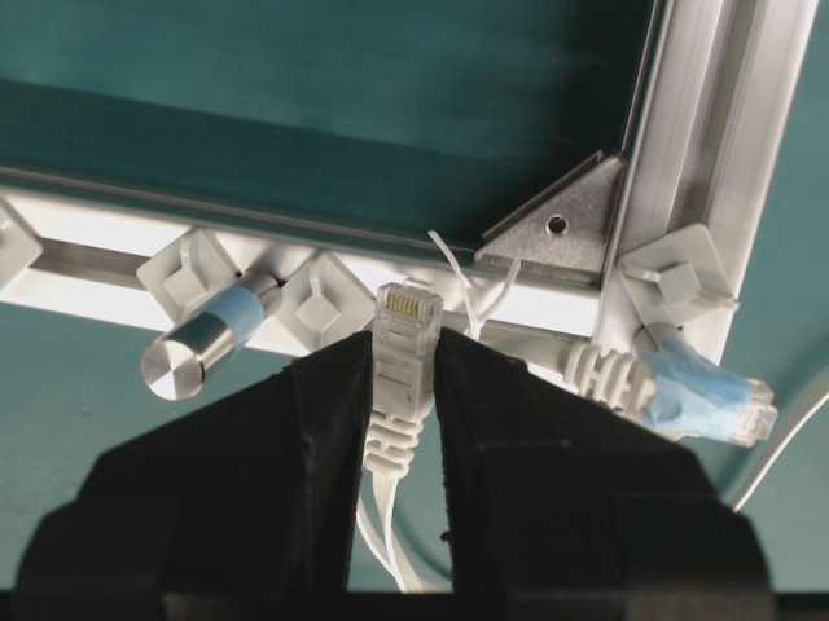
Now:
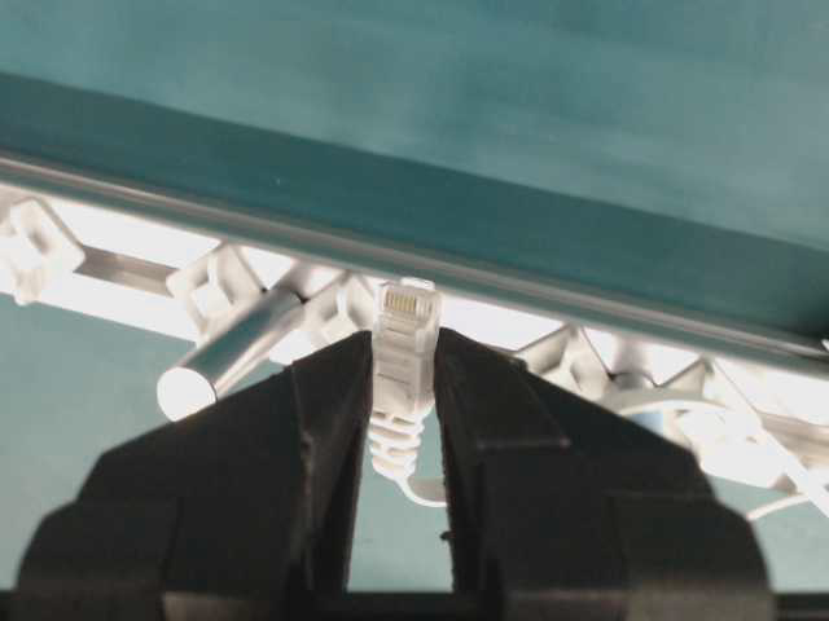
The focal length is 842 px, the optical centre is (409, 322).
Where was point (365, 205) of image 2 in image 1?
[42, 140]
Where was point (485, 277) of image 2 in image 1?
[141, 196]
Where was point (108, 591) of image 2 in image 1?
on the gripper
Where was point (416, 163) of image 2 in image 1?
[82, 96]
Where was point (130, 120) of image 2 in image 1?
out of view
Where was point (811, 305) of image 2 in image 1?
[443, 208]
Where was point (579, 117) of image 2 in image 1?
[218, 42]
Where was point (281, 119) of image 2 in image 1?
out of view
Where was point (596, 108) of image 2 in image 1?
[231, 33]
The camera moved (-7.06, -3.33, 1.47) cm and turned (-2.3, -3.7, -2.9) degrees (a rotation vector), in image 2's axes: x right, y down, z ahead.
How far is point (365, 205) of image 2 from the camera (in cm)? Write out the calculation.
Match in image 1: (42, 140)
Lens distortion: small
Without the rotation = (42, 140) rotated by (2.3, 3.7, 2.9) degrees = (112, 93)
Disparity in x = 112 - 365 = -253 px
Pixels from centre = 112 - 409 = -297 px
Depth = (focal length * move right - pixels from centre * move ahead) / disparity = (842 * (-7.06) - (-297) * 1.47) / (-253) = (-5944.52 - (-436.59)) / (-253) = -5507.93 / (-253) = 21.8 cm
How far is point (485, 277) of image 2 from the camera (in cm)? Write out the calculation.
Match in image 1: (141, 196)
Lens distortion: small
Without the rotation = (141, 196) rotated by (2.3, 3.7, 2.9) degrees = (206, 152)
Disparity in x = 206 - 485 = -279 px
Pixels from centre = 206 - 409 = -203 px
Depth = (focal length * move right - pixels from centre * move ahead) / disparity = (842 * (-7.06) - (-203) * 1.47) / (-279) = (-5944.52 - (-298.41)) / (-279) = -5646.11 / (-279) = 20.2 cm
